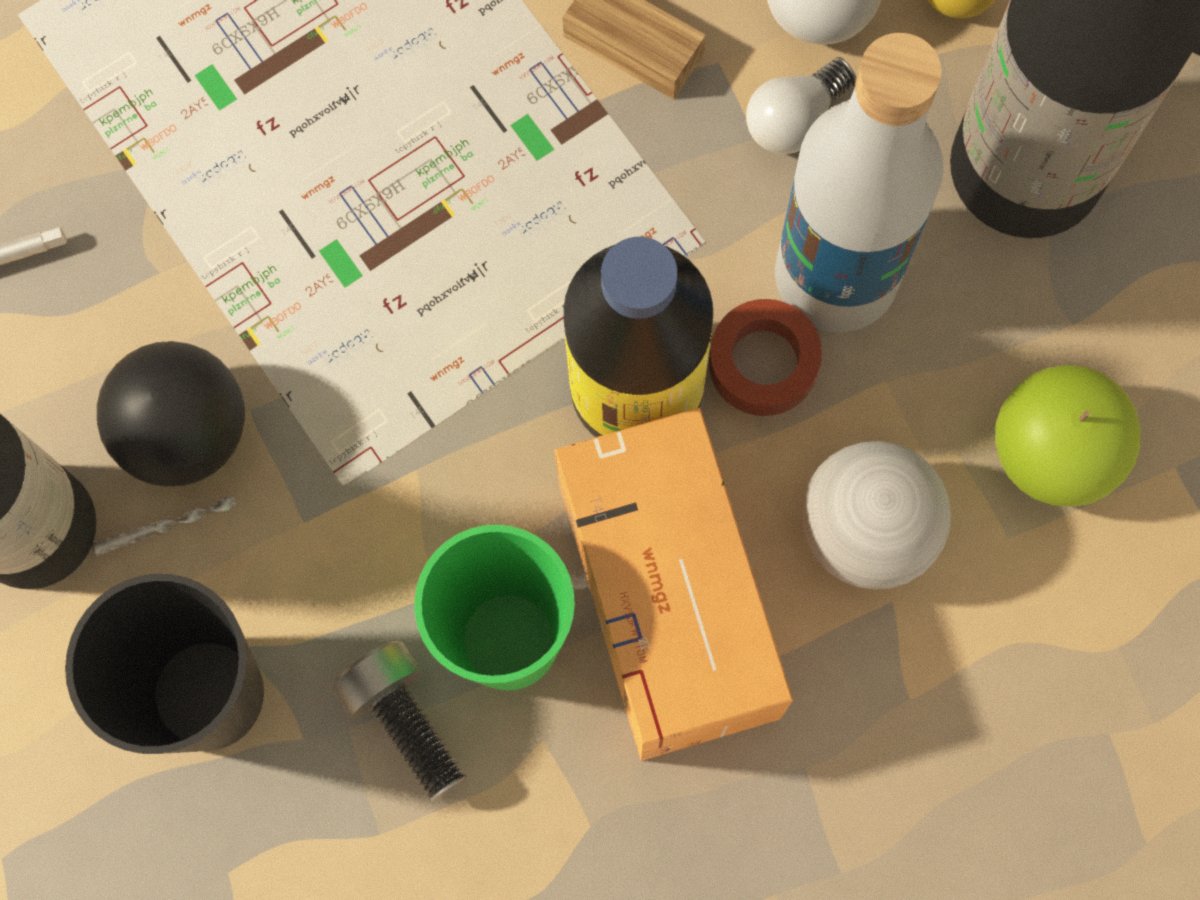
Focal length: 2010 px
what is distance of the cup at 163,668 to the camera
0.923 meters
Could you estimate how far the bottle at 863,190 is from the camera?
0.807 meters
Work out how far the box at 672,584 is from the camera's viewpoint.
0.858 meters
